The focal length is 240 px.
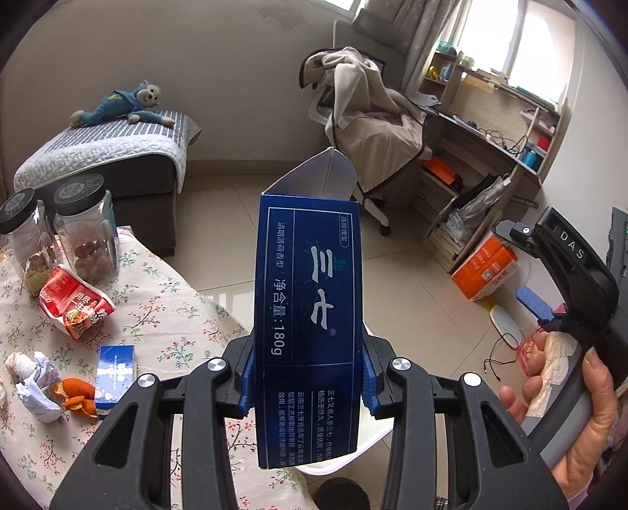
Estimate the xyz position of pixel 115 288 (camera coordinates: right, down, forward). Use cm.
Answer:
(-31.2, 4.7, 29.6)

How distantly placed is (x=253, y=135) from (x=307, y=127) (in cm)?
32.4

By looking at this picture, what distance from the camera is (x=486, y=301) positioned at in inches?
42.11

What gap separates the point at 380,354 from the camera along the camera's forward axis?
87 millimetres

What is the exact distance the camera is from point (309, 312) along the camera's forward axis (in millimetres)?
84

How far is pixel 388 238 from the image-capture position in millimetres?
1205

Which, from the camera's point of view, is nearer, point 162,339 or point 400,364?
point 400,364

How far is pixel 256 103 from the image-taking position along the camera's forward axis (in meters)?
1.018

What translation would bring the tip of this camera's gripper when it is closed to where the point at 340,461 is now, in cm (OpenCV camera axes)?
(4.0, 22.0, 9.5)

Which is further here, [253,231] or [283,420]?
[253,231]

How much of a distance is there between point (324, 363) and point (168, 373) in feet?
0.901

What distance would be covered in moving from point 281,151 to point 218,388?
1.406 metres

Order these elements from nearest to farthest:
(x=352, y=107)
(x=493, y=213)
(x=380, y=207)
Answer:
(x=352, y=107) < (x=493, y=213) < (x=380, y=207)

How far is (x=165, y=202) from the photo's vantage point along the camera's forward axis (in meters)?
0.564

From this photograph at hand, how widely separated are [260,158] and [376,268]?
2.854ft

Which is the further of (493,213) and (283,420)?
(493,213)

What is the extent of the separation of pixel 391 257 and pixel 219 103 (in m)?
1.111

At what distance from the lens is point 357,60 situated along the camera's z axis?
27.71 inches

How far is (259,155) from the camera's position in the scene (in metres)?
1.249

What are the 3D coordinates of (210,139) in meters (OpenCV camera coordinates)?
(-0.494, -0.609, 1.042)

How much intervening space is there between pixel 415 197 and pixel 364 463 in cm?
165.1

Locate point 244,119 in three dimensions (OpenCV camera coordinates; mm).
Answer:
(-329, -717, 1053)

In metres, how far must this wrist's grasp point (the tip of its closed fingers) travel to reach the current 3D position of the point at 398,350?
0.704

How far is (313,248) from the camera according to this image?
0.088 meters

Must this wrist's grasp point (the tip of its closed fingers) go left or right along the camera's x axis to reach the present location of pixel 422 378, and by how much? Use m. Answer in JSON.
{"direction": "right", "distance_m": 0.038}

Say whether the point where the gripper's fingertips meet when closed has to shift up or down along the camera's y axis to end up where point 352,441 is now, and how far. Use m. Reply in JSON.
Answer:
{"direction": "down", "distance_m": 0.044}

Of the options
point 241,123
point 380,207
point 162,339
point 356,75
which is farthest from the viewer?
point 380,207
